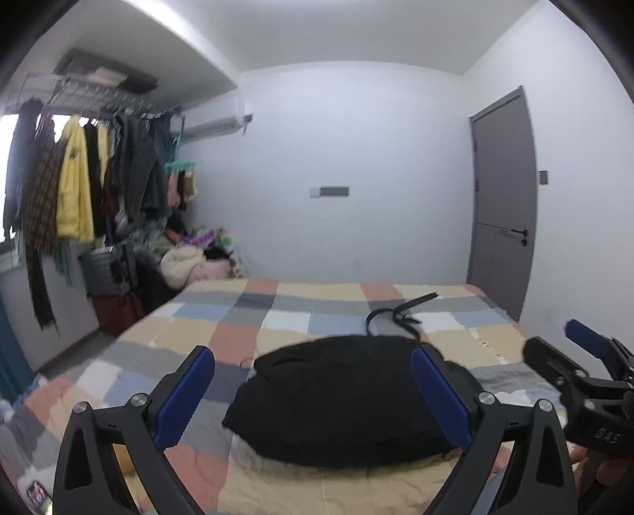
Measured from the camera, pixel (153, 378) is 0.6 metres away.
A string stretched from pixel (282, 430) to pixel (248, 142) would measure 2.3 metres.
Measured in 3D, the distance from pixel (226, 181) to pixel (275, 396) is 2.2 metres.
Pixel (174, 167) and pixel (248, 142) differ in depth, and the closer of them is pixel (174, 167).
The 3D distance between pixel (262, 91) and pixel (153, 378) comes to 2.4 metres.
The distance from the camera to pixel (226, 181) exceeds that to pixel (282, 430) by 1.7 metres.
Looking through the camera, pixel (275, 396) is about 0.4 metres away.
